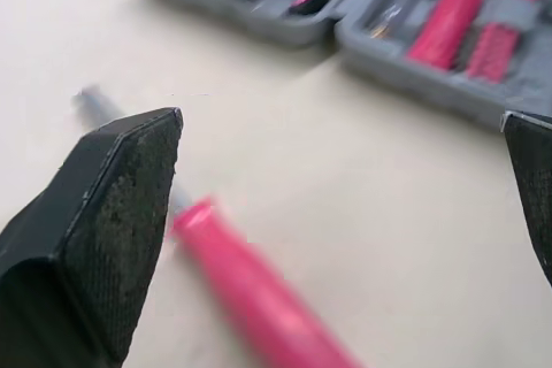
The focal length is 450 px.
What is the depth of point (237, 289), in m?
0.152
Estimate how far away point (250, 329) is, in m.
0.146
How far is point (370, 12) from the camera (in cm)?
24.4
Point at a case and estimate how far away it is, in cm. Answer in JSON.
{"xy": [546, 81], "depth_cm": 23.9}
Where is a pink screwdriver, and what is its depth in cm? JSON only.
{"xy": [301, 352], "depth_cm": 13.8}
